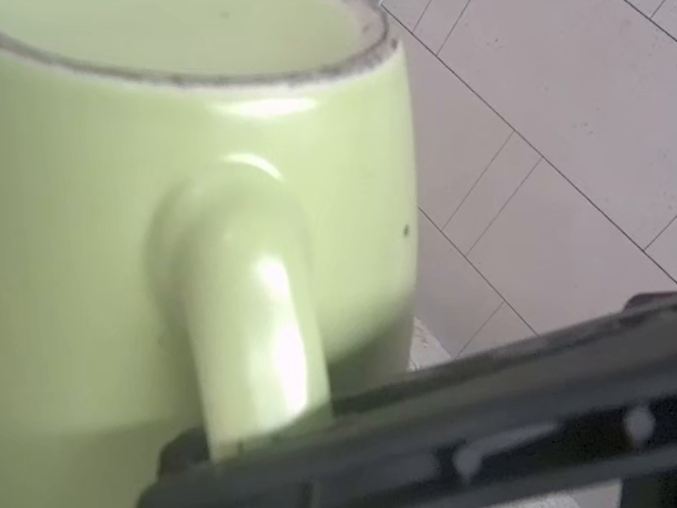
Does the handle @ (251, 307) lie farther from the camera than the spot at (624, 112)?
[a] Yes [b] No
b
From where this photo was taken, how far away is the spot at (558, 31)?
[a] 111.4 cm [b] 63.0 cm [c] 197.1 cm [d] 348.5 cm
b
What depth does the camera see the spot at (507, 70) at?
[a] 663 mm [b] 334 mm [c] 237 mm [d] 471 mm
a
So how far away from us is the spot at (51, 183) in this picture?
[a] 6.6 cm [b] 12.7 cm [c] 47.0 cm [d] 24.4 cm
a
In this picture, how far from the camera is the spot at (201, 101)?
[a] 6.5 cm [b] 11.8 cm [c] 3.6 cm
a
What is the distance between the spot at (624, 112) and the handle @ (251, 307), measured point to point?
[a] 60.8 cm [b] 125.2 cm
a
